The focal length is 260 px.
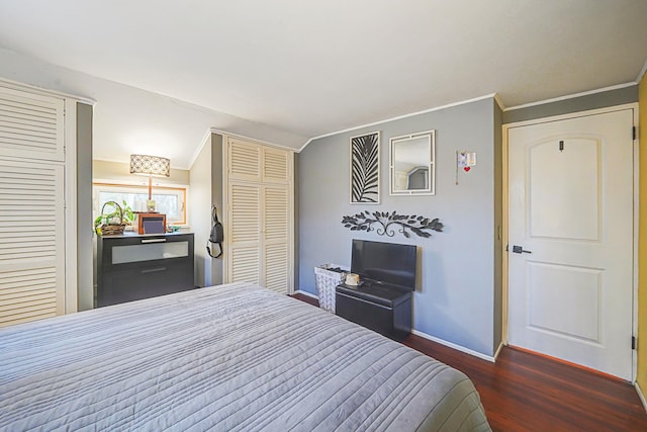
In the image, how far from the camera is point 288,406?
86 cm

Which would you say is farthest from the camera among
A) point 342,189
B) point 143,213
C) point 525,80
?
point 342,189

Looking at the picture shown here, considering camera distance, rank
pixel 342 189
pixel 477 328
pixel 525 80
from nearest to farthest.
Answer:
1. pixel 525 80
2. pixel 477 328
3. pixel 342 189

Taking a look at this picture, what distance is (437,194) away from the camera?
2611 millimetres

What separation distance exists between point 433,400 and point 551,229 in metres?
2.26

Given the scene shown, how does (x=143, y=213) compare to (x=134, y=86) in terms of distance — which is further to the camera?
(x=143, y=213)

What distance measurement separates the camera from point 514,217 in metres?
2.52

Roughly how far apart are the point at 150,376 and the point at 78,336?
2.09ft

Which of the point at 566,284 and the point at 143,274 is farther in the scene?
the point at 143,274

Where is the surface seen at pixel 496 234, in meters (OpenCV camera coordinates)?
(1.57, 0.16, 2.36)

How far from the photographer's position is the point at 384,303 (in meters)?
2.51

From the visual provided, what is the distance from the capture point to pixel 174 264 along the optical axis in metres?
2.92

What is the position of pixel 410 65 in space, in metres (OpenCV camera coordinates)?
(0.61, -1.06, 1.83)

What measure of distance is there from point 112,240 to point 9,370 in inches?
69.1

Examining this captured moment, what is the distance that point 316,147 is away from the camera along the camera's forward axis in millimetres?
3750

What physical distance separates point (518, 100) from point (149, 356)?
3272mm

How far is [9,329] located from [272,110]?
244 centimetres

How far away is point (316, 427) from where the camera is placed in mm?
781

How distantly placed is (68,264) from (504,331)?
3.97 m

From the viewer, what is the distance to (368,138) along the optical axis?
123 inches

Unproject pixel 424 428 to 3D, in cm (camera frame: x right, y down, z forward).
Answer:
(31, 66, 81)

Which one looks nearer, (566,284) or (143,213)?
(566,284)

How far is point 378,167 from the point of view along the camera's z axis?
3051 millimetres
